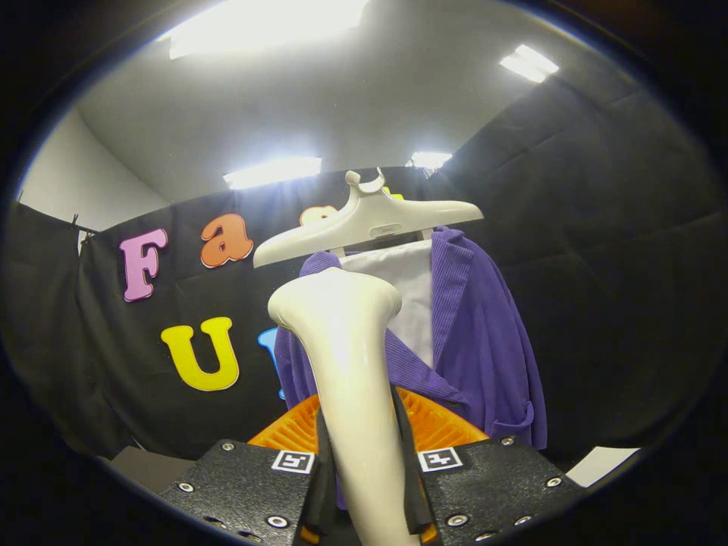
I'm wondering how far the purple corduroy robe at column 478, row 334 is from the cream-white garment steamer at column 345, row 356.
a: 99.1 cm
b: 14.3 cm
c: 27.2 cm
d: 51.9 cm

c

What distance is the spot at column 412, row 187 from the camera at?
a: 122.6 cm
b: 34.3 cm
c: 64.9 cm

a

Is the spot at column 262, row 133 less than 130 cm out from the lens?
a: No
b: Yes

a

